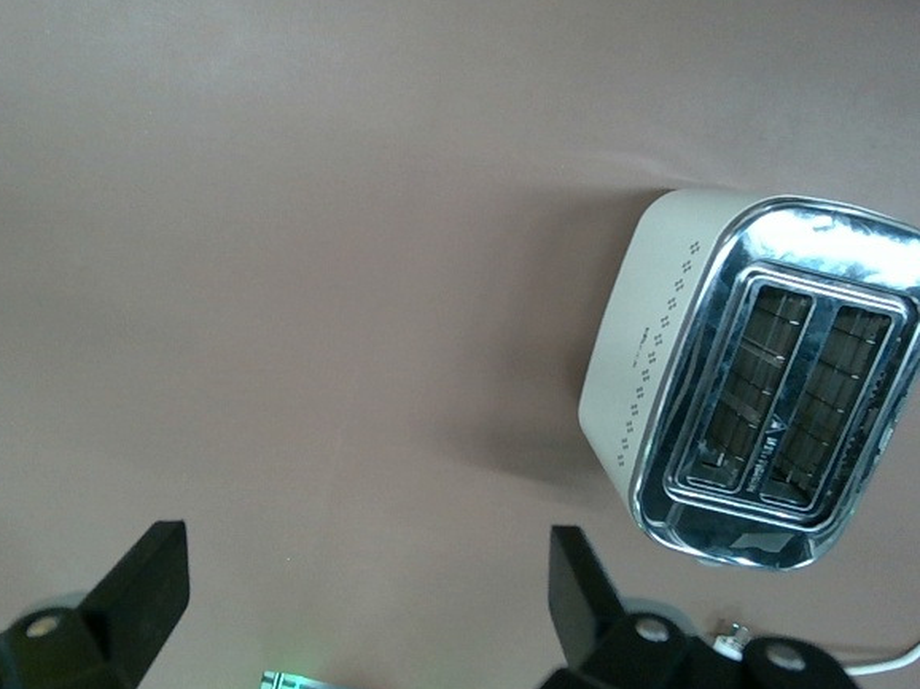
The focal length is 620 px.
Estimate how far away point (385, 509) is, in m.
0.614
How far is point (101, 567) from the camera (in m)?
0.637
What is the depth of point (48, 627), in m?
0.103
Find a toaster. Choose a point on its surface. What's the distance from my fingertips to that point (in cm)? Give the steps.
Where the fingertips would meet: at (374, 538), depth ≈ 16.4 cm
Toaster: at (752, 371), depth ≈ 41.2 cm
Ahead = object depth − fingertip depth = 41.2 − 16.4 = 24.8 cm
Right of the fingertips ≈ 23.8 cm
Down from the fingertips ≈ -2.1 cm
Distance = √(ahead² + right² + down²) = √(24.8² + 23.8² + (-2.1)²) = 34.4 cm
